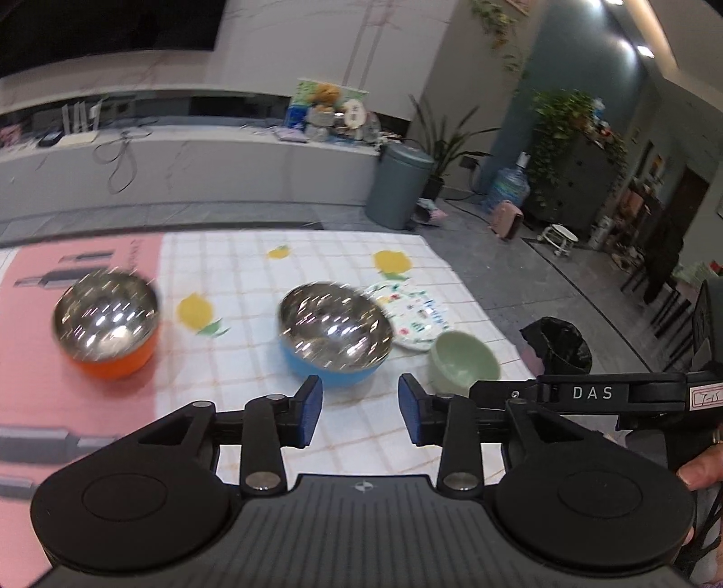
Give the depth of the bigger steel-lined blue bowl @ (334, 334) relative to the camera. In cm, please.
37.3 cm

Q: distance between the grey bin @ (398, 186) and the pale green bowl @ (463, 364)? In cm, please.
124.6 cm

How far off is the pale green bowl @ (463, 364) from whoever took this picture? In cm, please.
41.7 cm

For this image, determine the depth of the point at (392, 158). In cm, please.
144.0 cm

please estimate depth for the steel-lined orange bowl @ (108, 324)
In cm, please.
27.8 cm

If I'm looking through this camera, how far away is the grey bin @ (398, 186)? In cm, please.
149.8 cm

